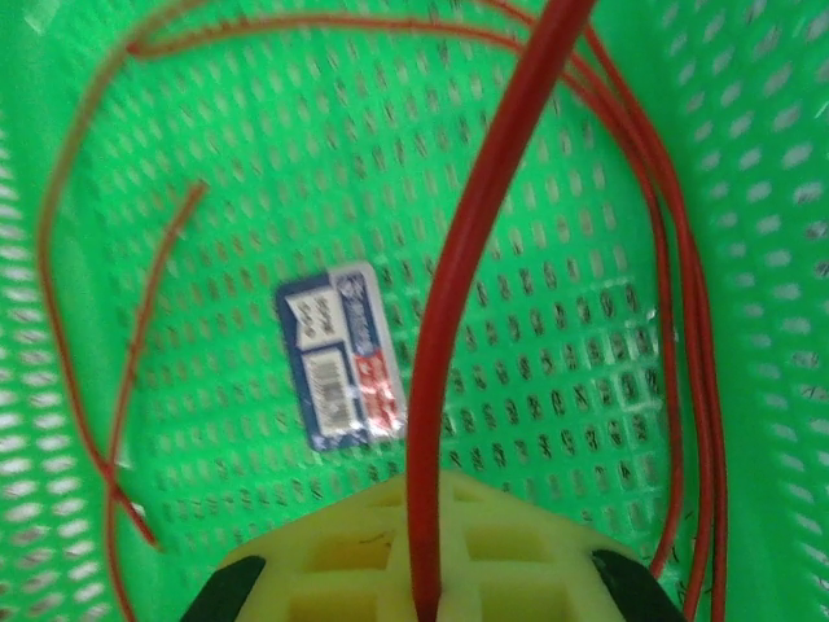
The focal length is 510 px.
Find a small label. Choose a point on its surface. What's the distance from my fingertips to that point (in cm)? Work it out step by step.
Where the fingertips would meet: at (428, 496), depth ≈ 9.4 cm
Small label: at (334, 327), depth ≈ 15.6 cm
Ahead = object depth - fingertip depth = 15.6 - 9.4 = 6.2 cm
Right of the fingertips ≈ -2.8 cm
Down from the fingertips ≈ -3.0 cm
Straight-line distance = sqrt(ahead^2 + right^2 + down^2) = sqrt(6.2^2 + (-2.8)^2 + (-3.0)^2) = 7.4 cm
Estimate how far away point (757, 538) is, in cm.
12.8
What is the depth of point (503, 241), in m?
0.145
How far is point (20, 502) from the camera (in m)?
0.156
